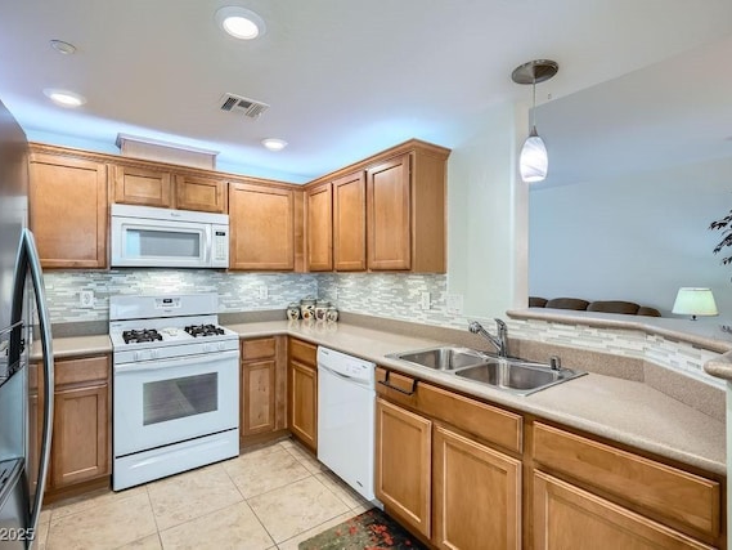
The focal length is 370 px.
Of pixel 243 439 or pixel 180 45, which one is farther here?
pixel 243 439

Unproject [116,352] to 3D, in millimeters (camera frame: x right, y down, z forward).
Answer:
(-1578, 489, 2372)

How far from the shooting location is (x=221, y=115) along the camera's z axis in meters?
2.45

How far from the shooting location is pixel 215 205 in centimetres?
310

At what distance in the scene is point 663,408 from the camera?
132cm

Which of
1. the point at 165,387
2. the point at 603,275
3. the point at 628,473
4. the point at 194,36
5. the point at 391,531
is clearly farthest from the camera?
the point at 603,275

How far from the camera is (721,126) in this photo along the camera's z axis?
3.01 meters

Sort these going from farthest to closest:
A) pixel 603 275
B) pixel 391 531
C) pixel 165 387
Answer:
1. pixel 603 275
2. pixel 165 387
3. pixel 391 531

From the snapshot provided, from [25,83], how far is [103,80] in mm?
436

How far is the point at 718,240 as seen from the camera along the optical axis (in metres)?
3.96

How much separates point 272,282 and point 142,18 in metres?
2.48

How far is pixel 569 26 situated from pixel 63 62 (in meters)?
2.32

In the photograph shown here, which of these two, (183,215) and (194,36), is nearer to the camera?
(194,36)

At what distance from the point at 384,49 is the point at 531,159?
0.87 meters

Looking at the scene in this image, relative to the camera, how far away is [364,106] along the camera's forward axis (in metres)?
2.29

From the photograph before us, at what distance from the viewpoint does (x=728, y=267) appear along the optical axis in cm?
388

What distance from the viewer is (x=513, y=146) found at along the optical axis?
2.16 m

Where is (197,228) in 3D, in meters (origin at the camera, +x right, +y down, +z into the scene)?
(-1.33, -0.37, 2.95)

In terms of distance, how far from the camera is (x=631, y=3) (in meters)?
1.35

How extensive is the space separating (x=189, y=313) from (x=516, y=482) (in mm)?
2733

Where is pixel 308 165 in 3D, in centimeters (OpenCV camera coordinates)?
(-57, -108, 365)

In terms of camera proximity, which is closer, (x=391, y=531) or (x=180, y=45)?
(x=180, y=45)

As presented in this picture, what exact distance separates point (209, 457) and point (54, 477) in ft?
2.81
